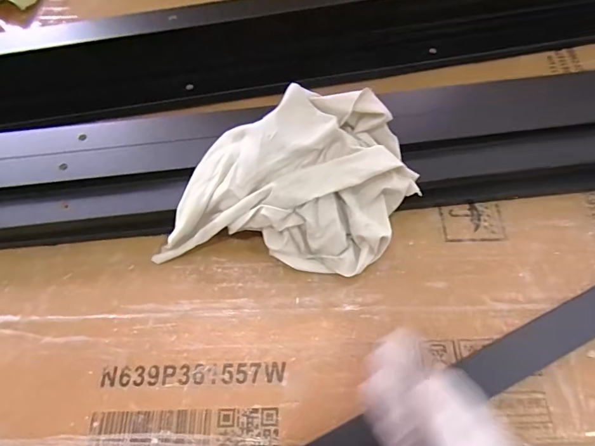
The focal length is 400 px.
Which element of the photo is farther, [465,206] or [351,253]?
[465,206]

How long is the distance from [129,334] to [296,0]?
430 mm

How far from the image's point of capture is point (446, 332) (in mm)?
372

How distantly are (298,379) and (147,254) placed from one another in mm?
200

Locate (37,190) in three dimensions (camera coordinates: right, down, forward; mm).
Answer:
(-269, -34, 413)

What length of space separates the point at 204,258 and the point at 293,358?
136 mm

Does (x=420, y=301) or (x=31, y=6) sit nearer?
(x=420, y=301)

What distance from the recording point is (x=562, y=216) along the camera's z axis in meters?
0.418

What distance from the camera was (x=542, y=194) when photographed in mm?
434

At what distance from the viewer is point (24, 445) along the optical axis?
0.337 metres

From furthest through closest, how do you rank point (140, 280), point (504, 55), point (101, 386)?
point (504, 55)
point (140, 280)
point (101, 386)

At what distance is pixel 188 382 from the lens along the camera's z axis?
0.358 meters

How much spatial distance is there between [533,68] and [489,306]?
0.332m

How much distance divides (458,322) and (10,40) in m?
0.622

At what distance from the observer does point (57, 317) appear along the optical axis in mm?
388

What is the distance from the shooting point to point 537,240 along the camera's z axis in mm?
408

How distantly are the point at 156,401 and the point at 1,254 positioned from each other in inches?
9.18

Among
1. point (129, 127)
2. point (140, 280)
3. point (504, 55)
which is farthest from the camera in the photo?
point (504, 55)

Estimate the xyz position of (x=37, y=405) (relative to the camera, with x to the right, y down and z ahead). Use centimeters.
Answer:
(-23.1, 16.2, 35.3)

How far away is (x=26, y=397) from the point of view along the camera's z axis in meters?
0.357

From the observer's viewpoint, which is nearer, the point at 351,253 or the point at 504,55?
the point at 351,253

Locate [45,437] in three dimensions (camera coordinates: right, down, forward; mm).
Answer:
(-211, 180, 335)

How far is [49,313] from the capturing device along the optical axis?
0.392 metres
